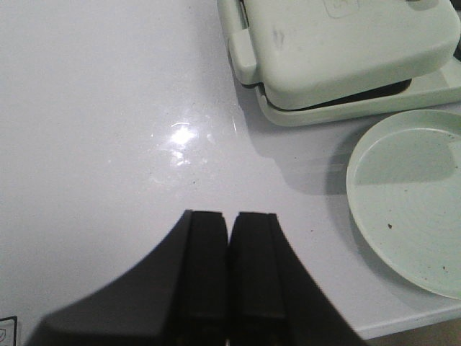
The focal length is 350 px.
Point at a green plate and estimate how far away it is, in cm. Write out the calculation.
Location: (404, 178)
Endpoints: (403, 112), (403, 276)
Size in the image = 276 - 112 = 164 px
Physical size ~ 16.3 cm
Depth = focal length * physical size / size in the image = 350 * 16.3 / 164 = 34.8 cm
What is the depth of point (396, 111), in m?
0.370
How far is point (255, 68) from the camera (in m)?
0.326
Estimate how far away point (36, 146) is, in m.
0.395
